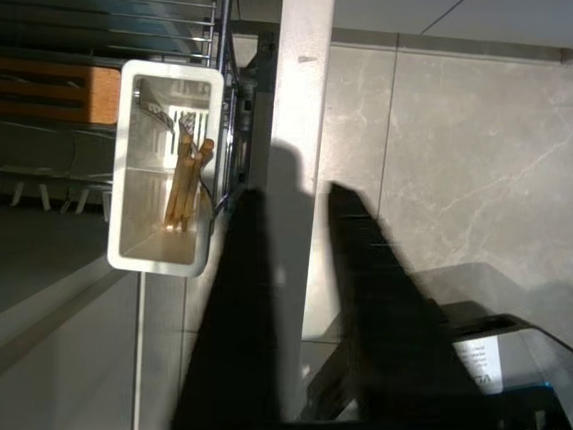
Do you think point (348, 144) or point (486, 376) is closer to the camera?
point (486, 376)
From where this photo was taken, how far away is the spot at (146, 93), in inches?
14.5
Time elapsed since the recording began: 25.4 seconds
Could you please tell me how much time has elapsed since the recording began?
25.4 seconds
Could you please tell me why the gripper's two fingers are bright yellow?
The gripper's fingers are actually black, not bright yellow.
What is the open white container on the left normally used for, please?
A container like this is normally used for holding and organising small items such as utensils.
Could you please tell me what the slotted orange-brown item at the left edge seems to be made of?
It appears to be wood.
